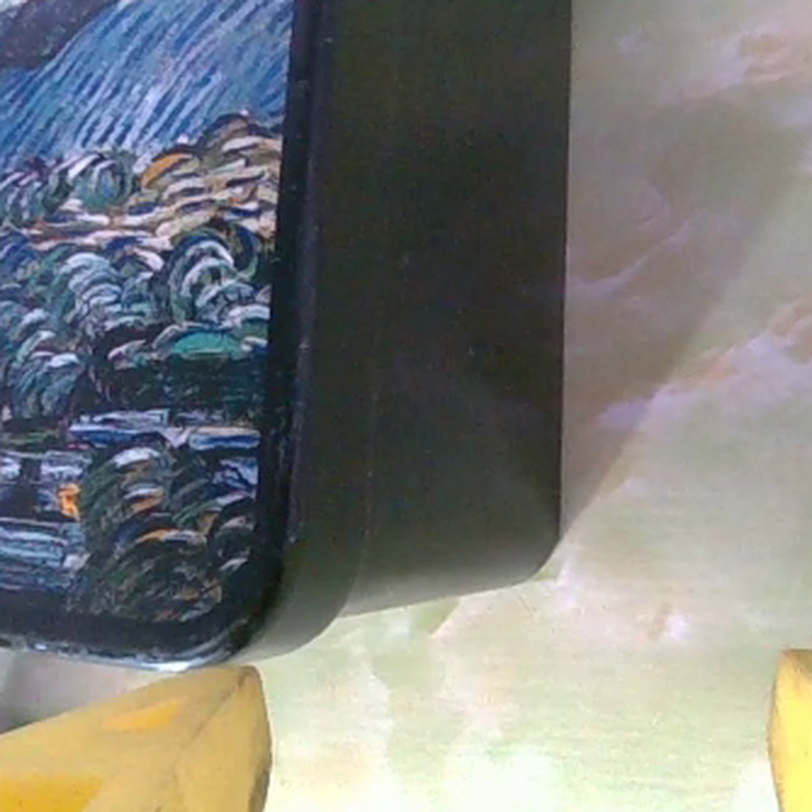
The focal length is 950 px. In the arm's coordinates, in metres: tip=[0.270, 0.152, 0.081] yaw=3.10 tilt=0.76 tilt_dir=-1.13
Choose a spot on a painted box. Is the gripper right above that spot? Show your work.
Painted box: pixel (144, 66)
Going straight down, the gripper lands at: (691, 637)
Error right in the image ~ -0.036 m
Error up in the image ~ 0.070 m
Image right, in the arm's axes = (cos(yaw), sin(yaw)) = (cos(3.10), sin(3.10)) = (-0.999, 0.042)
Image up, in the arm's axes = (-sin(yaw), cos(yaw)) = (-0.042, -0.999)
Move = error right * image right + error up * image up = -0.036 * (-0.999, 0.042) + 0.070 * (-0.042, -0.999) = (0.033, -0.071) m
New position = tip + move = (0.270, 0.152) + (0.033, -0.071) = (0.303, 0.081) m
Distance to move = sqrt(0.033**2 + (-0.071)**2) = 0.078 m
Lined up (within 0.02 m)? 0.078 >= 0.02, so no
